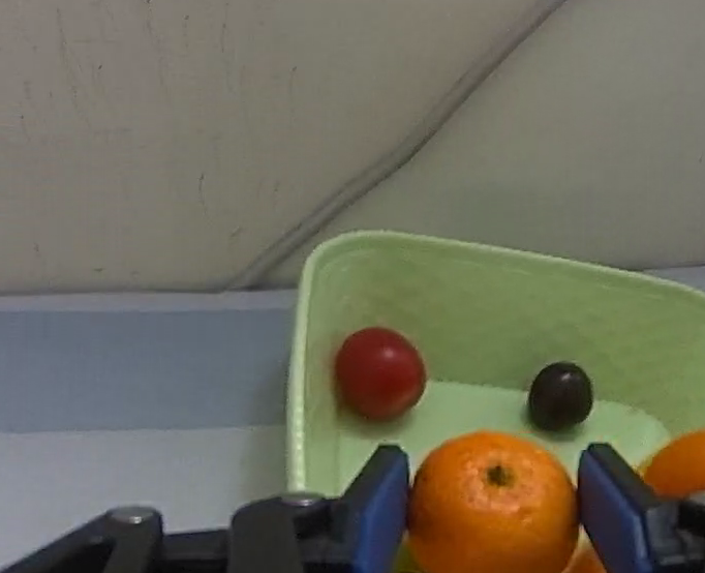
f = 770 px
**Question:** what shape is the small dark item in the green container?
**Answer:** It's a slightly oval, rounded shape.

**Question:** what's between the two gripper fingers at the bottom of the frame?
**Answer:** An orange fruit

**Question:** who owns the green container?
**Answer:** Can't tell from the photo

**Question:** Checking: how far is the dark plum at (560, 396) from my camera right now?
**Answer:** Estimated at 26 cm.

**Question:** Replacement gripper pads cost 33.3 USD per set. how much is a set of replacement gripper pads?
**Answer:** A set costs 33.3 USD.

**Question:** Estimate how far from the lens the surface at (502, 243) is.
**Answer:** The depth is 34 cm.

